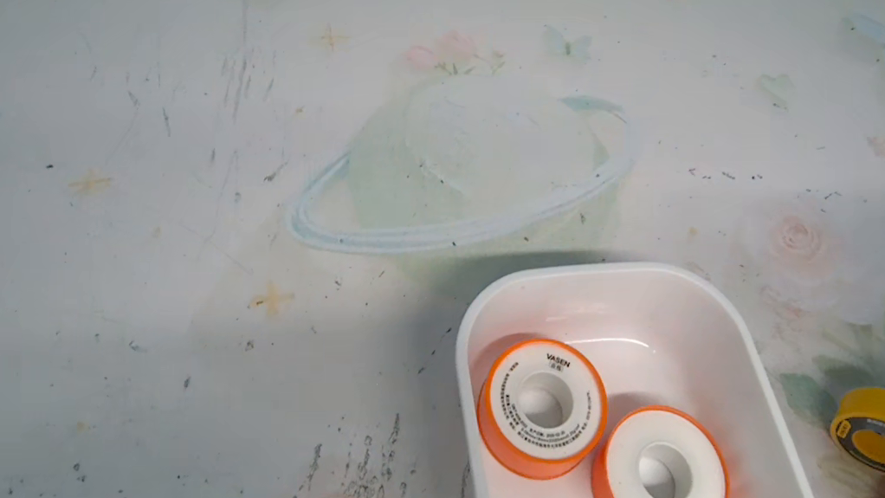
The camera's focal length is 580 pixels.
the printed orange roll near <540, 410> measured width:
7.0 cm.
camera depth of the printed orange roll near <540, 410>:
33.8 cm.
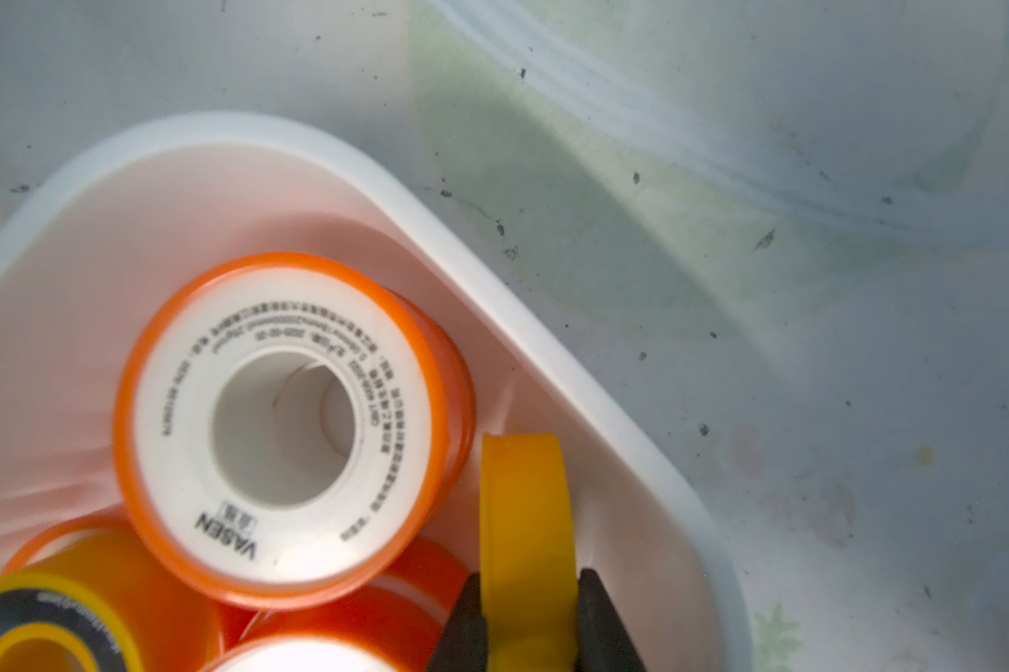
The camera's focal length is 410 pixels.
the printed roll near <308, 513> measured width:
6.8 cm.
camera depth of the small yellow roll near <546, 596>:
7.8 cm.
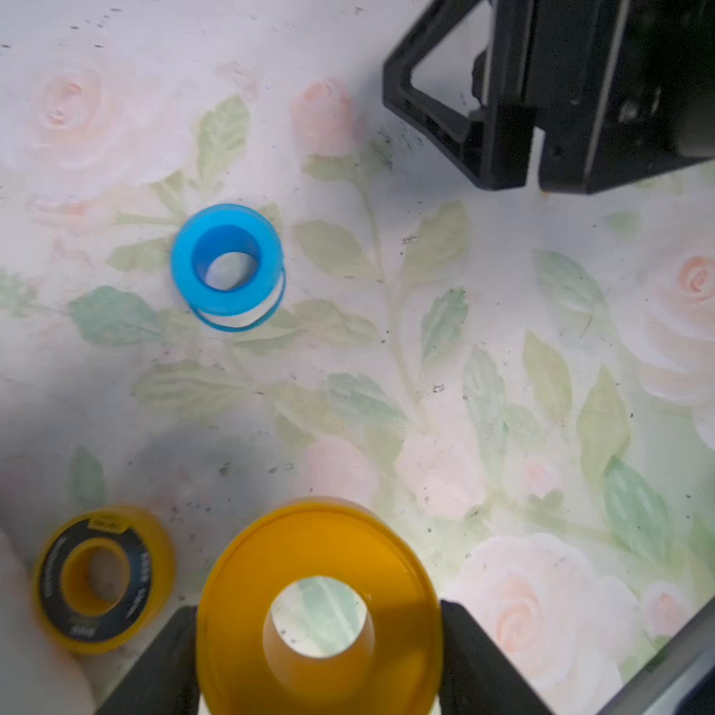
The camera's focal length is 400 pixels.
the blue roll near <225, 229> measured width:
5.2 cm.
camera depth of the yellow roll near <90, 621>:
16.6 cm.
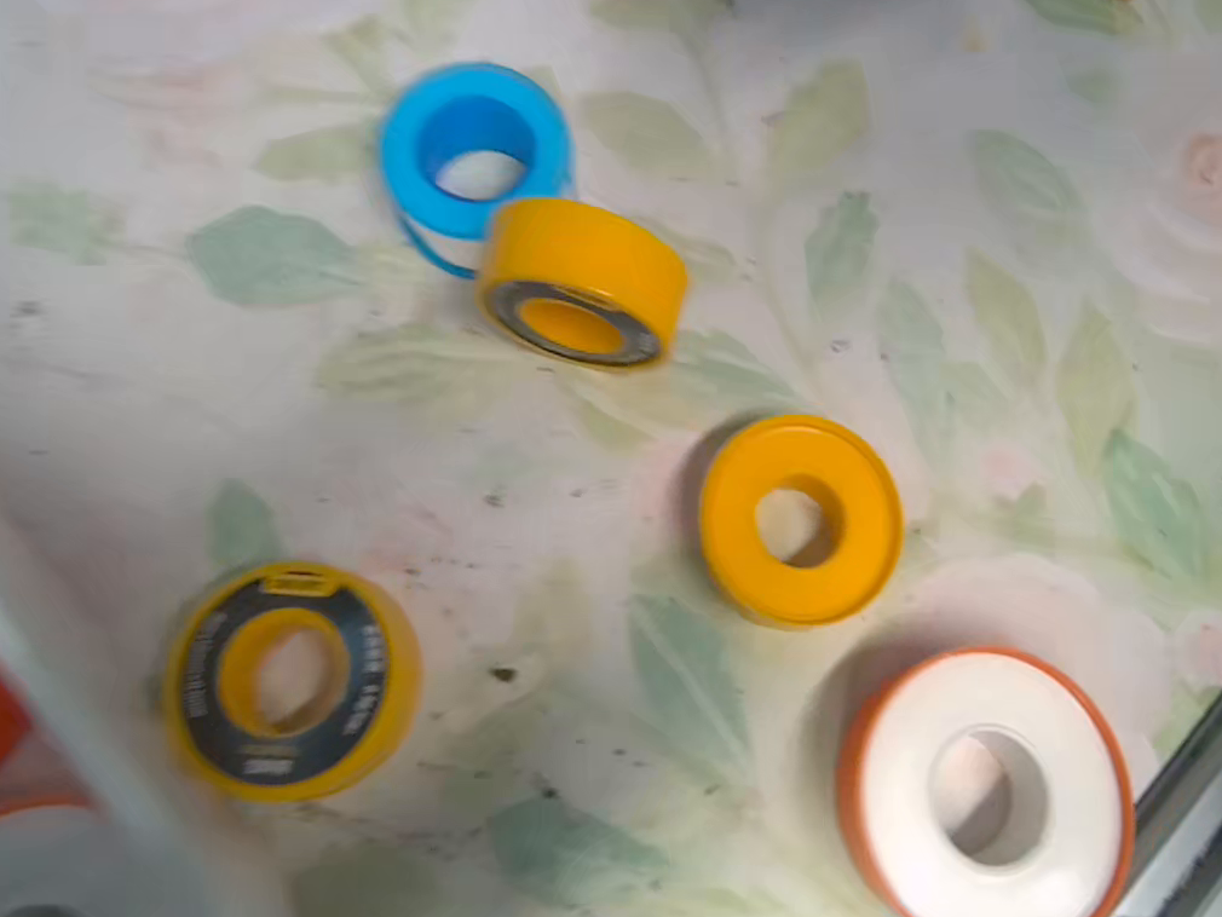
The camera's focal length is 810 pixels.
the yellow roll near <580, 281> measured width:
5.0 cm.
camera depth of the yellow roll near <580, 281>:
19.8 cm.
